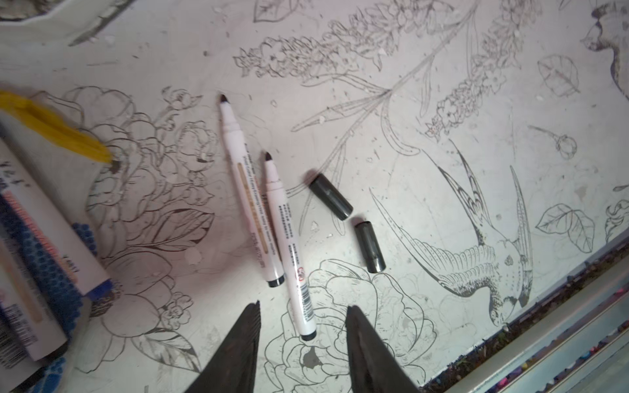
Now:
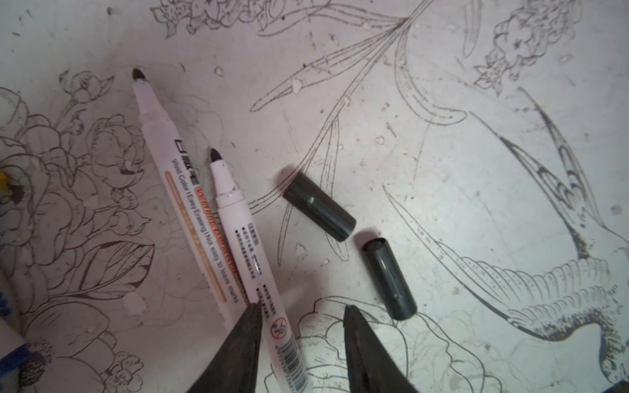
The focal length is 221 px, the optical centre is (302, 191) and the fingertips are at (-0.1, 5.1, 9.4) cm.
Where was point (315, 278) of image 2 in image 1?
[322, 246]
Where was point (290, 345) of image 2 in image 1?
[305, 286]
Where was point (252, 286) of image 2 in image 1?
[286, 243]
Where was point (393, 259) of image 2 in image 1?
[373, 235]
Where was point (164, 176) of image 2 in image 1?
[236, 166]
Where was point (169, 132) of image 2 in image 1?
[241, 138]
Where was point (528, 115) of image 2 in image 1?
[453, 156]
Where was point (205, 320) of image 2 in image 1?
[243, 271]
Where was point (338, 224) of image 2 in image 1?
[342, 209]
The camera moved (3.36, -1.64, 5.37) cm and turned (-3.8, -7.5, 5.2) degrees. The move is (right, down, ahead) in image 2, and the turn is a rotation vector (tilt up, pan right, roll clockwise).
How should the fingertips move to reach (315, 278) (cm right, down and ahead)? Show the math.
Same point in image 1: (322, 246)
Lens distortion: small
Corrected for the turn = (322, 246) rotated by (3.8, 7.5, -5.2) degrees = (355, 228)
Disparity in y = 228 − 278 = -50 px
Pixels from centre = 228 − 191 = 37 px
Depth = (focal length × move down − pixels from centre × move ahead) ÷ disparity = (221 × (-1.64) − 37 × 5.37) ÷ (-50) = (-362.44 − 198.69) ÷ (-50) = -561.13 ÷ (-50) = 11.2 cm
Right of the camera ≈ 0.7 cm
Down from the camera ≈ 4.1 cm
Offset = (right, down, depth) − fingertips = (0.7, 4.1, 11.2) − (-0.1, 5.1, 9.4) = (0.8, -1.0, 1.8) cm
Between the fingers? no
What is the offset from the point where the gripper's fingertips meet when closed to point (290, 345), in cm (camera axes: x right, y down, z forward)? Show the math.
Same point in image 1: (305, 286)
Lens distortion: small
Corrected for the turn = (305, 286) rotated by (3.8, 7.5, -5.2) degrees = (342, 268)
Disparity in y = 268 − 345 = -77 px
Pixels from centre = 268 − 191 = 77 px
Depth = (focal length × move down − pixels from centre × move ahead) ÷ disparity = (221 × (-1.64) − 77 × 5.37) ÷ (-77) = (-362.44 − 413.49) ÷ (-77) = -775.93 ÷ (-77) = 10.1 cm
Right of the camera ≈ -0.5 cm
Down from the camera ≈ 6.6 cm
Offset = (right, down, depth) − fingertips = (-0.5, 6.6, 10.1) − (-0.1, 5.1, 9.4) = (-0.4, 1.5, 0.7) cm
Between the fingers? maybe
